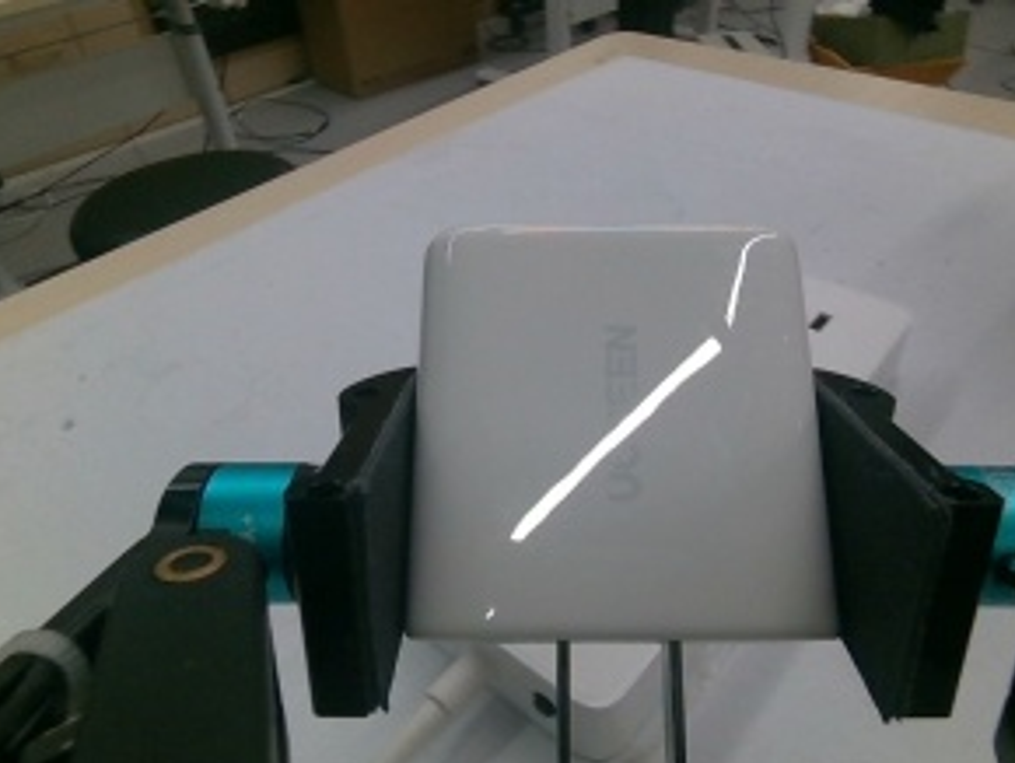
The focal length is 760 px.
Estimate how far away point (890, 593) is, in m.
0.074
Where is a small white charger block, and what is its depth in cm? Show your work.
Position in the image: (624, 512)
Opposite edges: (418, 434), (817, 434)
Apparent size = 817 - 418 = 399 px
True size: about 4.7 cm
Depth = focal length * true size / apparent size = 760 * 4.7 / 399 = 9.0 cm
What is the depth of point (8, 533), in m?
0.280
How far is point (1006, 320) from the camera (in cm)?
34.4
